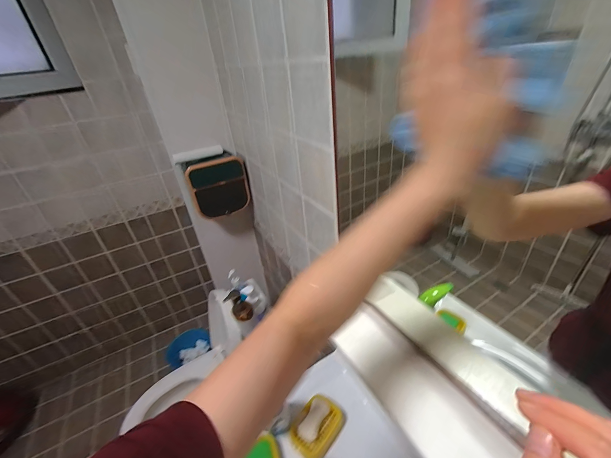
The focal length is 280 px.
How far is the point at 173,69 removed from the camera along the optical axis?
100.0 centimetres

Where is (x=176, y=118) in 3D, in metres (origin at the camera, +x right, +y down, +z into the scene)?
(-0.481, -0.413, 1.030)

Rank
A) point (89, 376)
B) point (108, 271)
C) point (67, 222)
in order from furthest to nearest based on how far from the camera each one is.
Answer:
point (89, 376), point (108, 271), point (67, 222)

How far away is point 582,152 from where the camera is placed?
5.107 feet

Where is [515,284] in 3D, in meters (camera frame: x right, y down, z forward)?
(1.613, 0.427, 2.105)

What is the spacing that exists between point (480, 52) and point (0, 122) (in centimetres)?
168.1

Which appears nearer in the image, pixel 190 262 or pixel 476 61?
pixel 476 61

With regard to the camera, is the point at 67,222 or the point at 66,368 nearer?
the point at 67,222

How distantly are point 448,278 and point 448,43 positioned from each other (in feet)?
7.560

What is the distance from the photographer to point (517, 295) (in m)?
2.078

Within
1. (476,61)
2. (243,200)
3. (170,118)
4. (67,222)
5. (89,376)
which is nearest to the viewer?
(476,61)

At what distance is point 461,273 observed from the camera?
2240mm

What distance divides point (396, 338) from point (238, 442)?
336mm

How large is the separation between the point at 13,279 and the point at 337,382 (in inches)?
66.73

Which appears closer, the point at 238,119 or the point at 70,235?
the point at 238,119

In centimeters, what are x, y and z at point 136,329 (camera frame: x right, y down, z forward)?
(-113.1, 67.2, 186.8)

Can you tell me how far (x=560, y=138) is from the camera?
1.635 metres

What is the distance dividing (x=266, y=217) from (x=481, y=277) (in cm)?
194.3

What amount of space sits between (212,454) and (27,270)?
1816mm

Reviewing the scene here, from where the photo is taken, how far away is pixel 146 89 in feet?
3.072

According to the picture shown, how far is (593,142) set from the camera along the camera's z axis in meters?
1.489

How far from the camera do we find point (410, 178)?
26.3 cm

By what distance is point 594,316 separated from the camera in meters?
0.635
